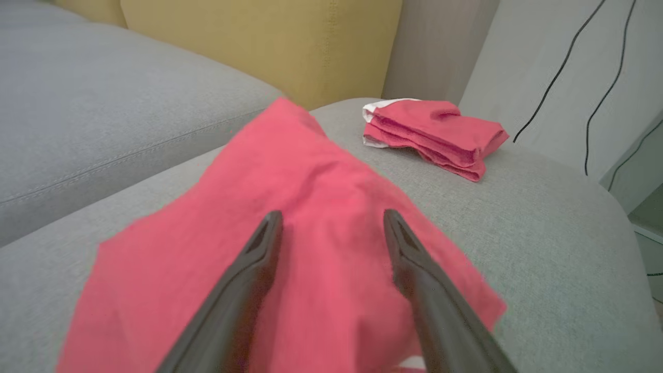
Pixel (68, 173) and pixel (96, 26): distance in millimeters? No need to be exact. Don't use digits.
nine hundred twenty-five millimetres
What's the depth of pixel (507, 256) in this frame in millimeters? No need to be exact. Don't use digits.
two hundred eleven millimetres
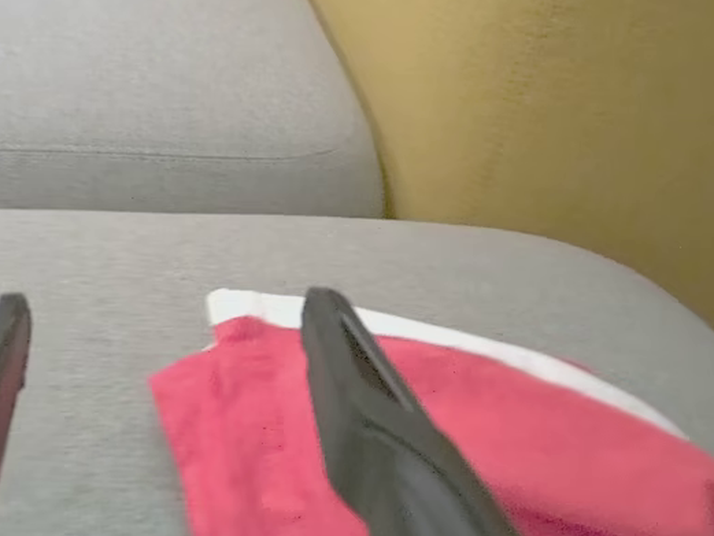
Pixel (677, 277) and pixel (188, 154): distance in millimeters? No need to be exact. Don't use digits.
three hundred sixty millimetres
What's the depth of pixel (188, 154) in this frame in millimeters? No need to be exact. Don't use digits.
four hundred sixty-one millimetres
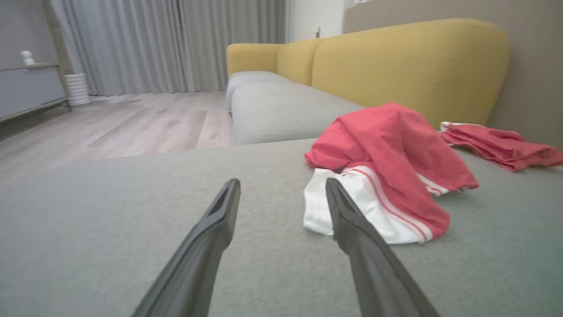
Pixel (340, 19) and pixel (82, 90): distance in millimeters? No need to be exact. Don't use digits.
two thousand nine hundred fifty-three millimetres
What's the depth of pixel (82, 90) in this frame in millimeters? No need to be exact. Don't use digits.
two thousand four hundred forty-seven millimetres
